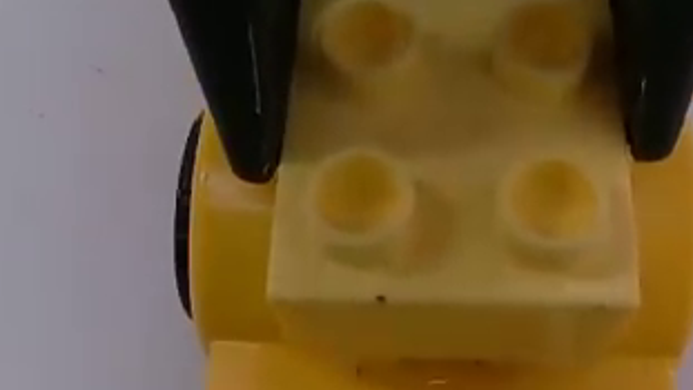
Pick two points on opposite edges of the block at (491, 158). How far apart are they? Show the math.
Actual size ≈ 3.3 cm
Opposite edges: (284, 153), (629, 162)
Apparent size = √((629 - 284)² + (162 - 153)²) = 345 px
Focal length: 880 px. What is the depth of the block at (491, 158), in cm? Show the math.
Depth = focal length × actual size / apparent size = 880 × 3.3 / 345 = 8.4 cm
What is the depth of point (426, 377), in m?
0.092
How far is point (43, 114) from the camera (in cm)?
13.0
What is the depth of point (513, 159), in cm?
8.2
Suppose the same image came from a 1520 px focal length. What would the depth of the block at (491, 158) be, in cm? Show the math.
Depth = focal length × actual size / apparent size = 1520 × 3.3 / 345 = 14.5 cm
